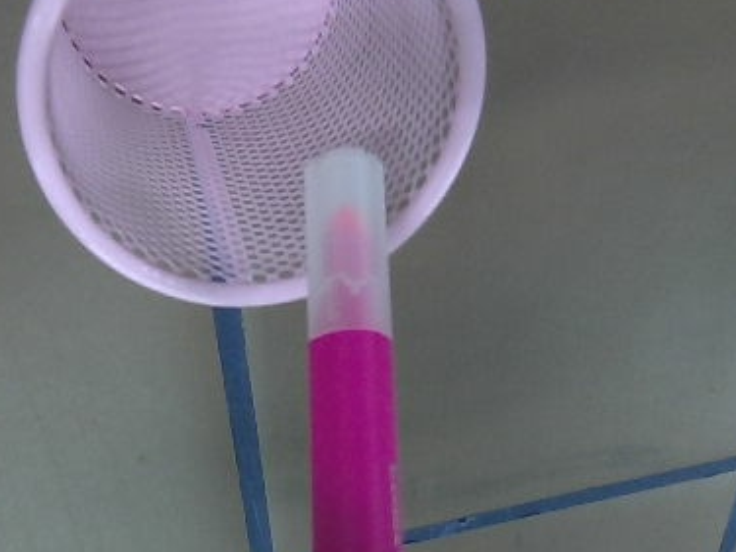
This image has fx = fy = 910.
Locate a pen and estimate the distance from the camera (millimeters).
<352, 437>, 154 mm
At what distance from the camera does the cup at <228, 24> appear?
around 257 mm
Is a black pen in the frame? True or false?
false
